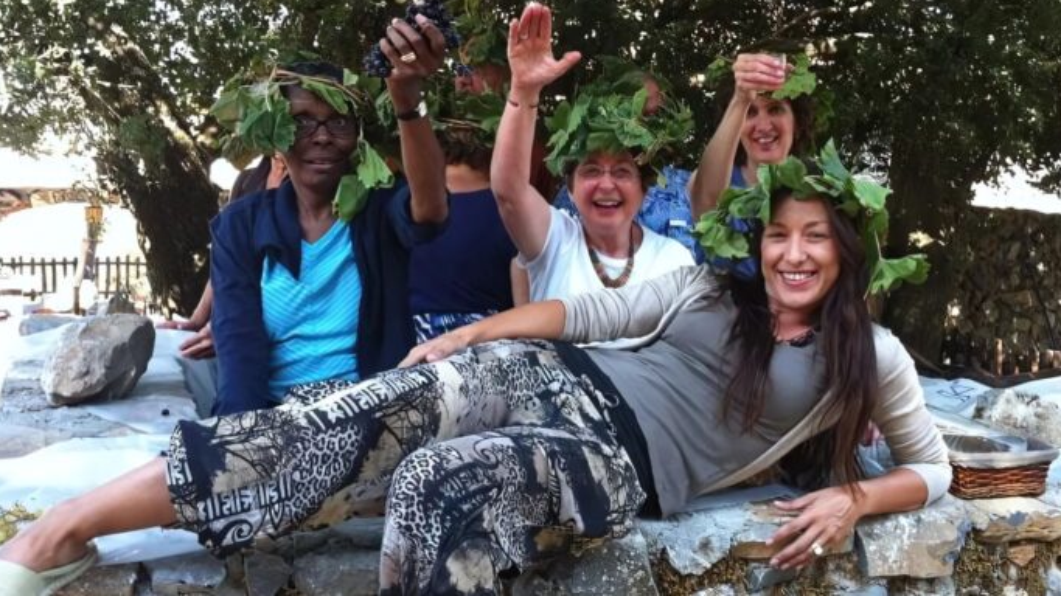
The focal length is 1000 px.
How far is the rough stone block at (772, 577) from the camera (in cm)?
264.5
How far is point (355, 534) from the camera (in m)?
2.469
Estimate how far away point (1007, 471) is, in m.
2.941
